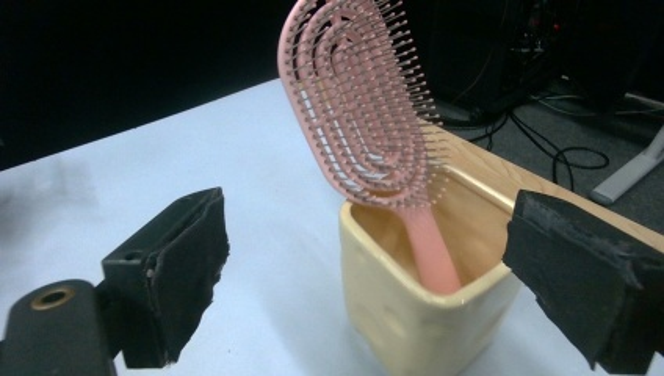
The point at <509, 177> is how far from the camera in cm? Answer in JSON.

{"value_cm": 38.2}

Find the distance between the point at <486, 340> and the camera. (Unit: cm) Answer in JSON.

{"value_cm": 21.5}

whether the point at <292, 133> is farther from the viewer than the point at <505, 231>
Answer in JSON.

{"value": true}

Please report the distance between the lens and the point at <259, 202>. (Unit: cm) Answer in JSON.

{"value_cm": 35.8}

